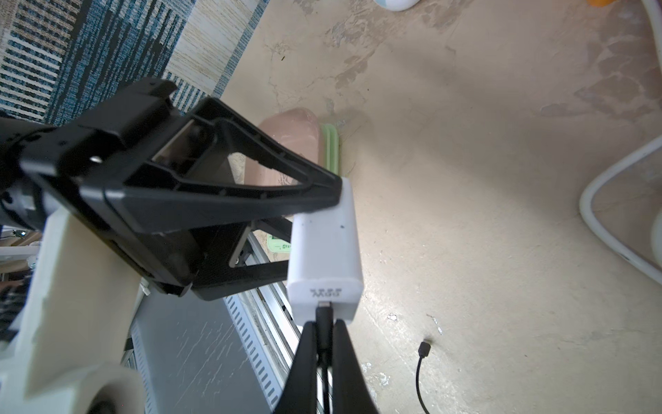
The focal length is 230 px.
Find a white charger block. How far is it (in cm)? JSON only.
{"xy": [325, 275], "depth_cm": 8.2}
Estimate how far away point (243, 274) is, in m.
0.14
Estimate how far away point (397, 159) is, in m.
0.31
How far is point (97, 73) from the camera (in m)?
0.48
